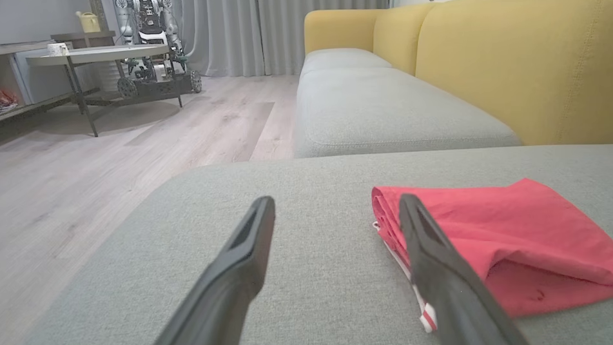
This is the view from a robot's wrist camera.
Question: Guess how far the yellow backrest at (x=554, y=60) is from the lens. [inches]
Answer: Roughly 25.0 in from the viewpoint.

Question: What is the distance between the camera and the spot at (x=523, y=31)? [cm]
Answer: Estimated at 73.6 cm.

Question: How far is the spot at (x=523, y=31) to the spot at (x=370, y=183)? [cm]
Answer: Approximately 66.3 cm.

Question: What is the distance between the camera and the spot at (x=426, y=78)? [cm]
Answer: Close to 141.2 cm.

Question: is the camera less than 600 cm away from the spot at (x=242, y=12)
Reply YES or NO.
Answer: YES.

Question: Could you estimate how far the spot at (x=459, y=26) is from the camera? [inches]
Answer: Approximately 42.6 in.

